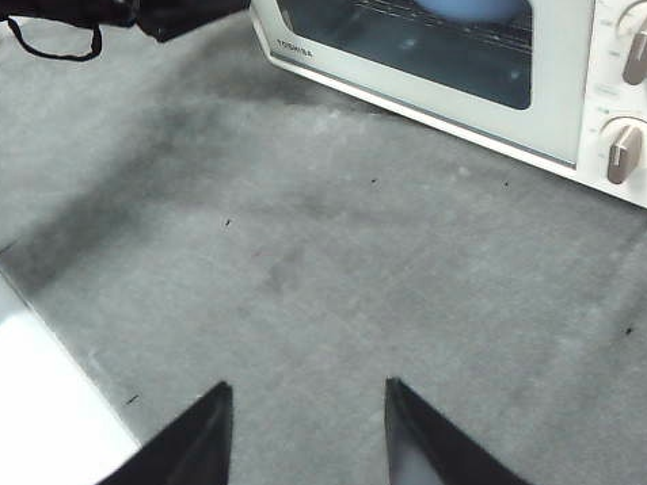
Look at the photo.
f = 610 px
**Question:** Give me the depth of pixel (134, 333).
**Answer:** 0.460 meters

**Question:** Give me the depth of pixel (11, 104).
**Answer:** 0.680 meters

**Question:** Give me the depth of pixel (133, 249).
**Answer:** 0.510 meters

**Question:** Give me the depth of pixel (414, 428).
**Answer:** 0.099 meters

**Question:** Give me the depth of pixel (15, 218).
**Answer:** 0.571 meters

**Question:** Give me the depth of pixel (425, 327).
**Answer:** 0.404 meters

